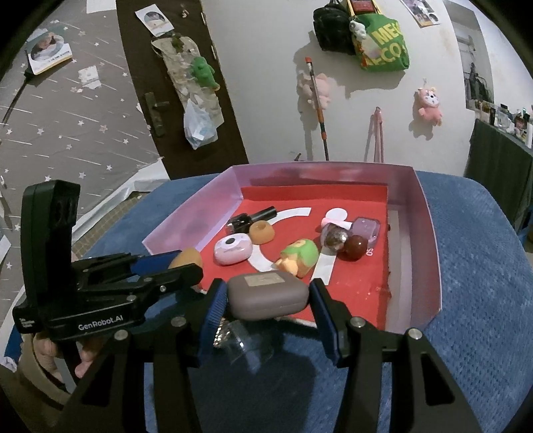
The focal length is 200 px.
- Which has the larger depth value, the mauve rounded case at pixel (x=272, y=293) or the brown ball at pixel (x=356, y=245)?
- I'd go with the brown ball.
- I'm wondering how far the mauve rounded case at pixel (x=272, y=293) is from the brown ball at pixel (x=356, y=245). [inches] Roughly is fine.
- Straight line: 5 inches.
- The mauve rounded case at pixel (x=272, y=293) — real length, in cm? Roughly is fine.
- Looks like 4 centimeters.
